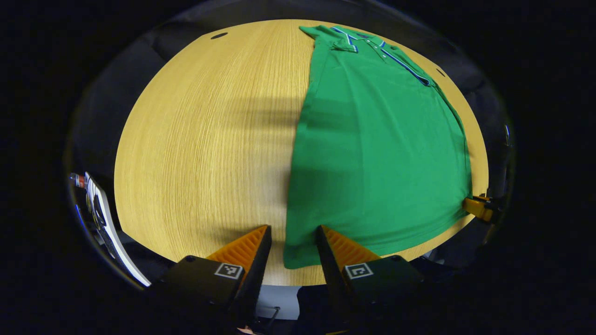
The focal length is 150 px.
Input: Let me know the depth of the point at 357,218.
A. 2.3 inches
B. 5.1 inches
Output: B
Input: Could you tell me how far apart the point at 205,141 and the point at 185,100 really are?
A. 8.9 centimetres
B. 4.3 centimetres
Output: A
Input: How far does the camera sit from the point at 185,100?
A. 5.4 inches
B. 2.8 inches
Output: A
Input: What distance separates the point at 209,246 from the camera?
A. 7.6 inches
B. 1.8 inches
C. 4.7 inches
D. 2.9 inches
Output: C
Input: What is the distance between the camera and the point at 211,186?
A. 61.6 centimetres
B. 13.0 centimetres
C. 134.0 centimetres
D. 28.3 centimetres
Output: B
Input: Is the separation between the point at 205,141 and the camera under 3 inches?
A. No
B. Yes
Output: A
